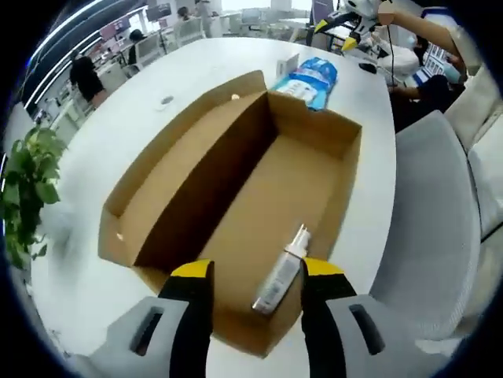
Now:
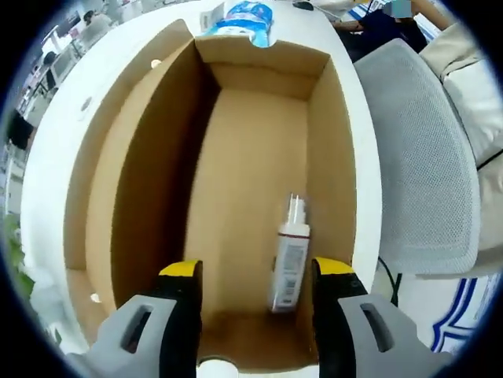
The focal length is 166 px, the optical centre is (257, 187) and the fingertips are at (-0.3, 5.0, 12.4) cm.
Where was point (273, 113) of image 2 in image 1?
[311, 164]
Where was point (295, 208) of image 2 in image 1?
[302, 236]
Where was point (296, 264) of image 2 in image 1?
[287, 276]
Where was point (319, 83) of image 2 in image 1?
[349, 149]
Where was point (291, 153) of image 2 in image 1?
[314, 197]
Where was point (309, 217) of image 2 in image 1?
[309, 245]
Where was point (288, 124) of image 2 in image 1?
[320, 175]
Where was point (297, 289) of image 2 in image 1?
[280, 295]
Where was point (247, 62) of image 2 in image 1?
[300, 120]
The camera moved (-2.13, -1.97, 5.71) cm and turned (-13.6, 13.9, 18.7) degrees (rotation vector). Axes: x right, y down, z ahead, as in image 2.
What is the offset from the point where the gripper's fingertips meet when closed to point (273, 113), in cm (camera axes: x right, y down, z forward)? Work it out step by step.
In image 1: (311, 164)
Lens distortion: small
Without the rotation = (311, 164) rotated by (13.6, -13.9, -18.7) degrees = (255, 114)
Parallax in x = 255 - 273 = -18 px
Pixels from centre = 255 - 257 = -2 px
Depth = (focal length · move right - pixels from centre · move ahead) / parallax = (166 · (-2.13) - (-2) · 5.71) / (-18) = (-353.58 - (-11.42)) / (-18) = -342.16 / (-18) = 19.0 cm
Right of the camera ≈ 1.9 cm
Down from the camera ≈ -9.1 cm
From the fingertips = (right, down, depth) - fingertips = (1.9, -9.1, 19.0) - (-0.3, 5.0, 12.4) = (2.2, -14.1, 6.6) cm
Is that point where the fingertips would close? no
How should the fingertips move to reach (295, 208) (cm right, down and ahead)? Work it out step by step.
In image 1: (302, 236)
Lens distortion: small
Without the rotation = (302, 236) rotated by (13.6, -13.9, -18.7) degrees = (267, 185)
Parallax in x = 267 - 295 = -28 px
Pixels from centre = 267 - 257 = 10 px
Depth = (focal length · move right - pixels from centre · move ahead) / parallax = (166 · (-2.13) - 10 · 5.71) / (-28) = (-353.58 - 57.1) / (-28) = -410.68 / (-28) = 14.7 cm
Right of the camera = (x - centre x) · depth / focal length = (295 - 257) · 14.7 / 166 = 3.4 cm
Down from the camera = (y - centre y) · depth / focal length = (208 - 187) · 14.7 / 166 = 1.9 cm
From the fingertips = (right, down, depth) - fingertips = (3.4, 1.9, 14.7) - (-0.3, 5.0, 12.4) = (3.7, -3.1, 2.3) cm
Is that point where the fingertips would close? no
